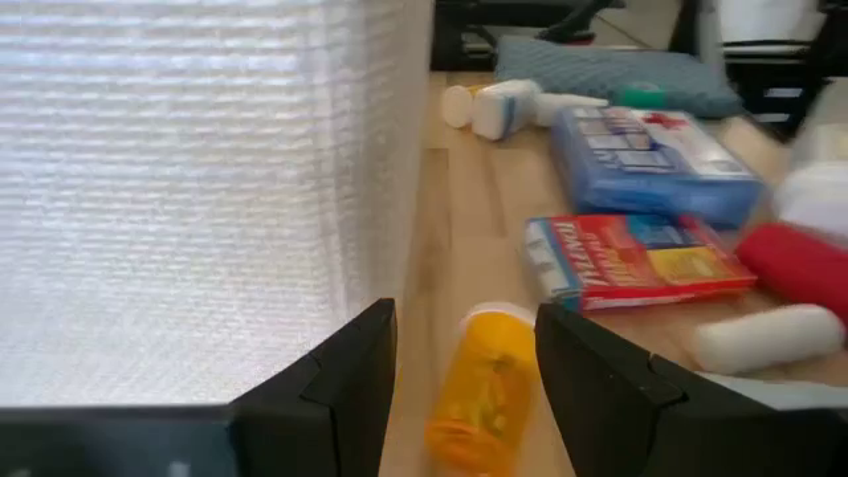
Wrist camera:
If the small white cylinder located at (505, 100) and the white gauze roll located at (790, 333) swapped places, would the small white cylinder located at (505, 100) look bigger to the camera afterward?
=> yes
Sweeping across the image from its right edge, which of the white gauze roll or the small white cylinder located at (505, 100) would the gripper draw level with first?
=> the white gauze roll
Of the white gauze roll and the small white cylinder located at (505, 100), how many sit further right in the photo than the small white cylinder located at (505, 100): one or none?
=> one
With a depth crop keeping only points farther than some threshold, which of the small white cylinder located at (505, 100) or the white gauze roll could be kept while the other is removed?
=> the small white cylinder
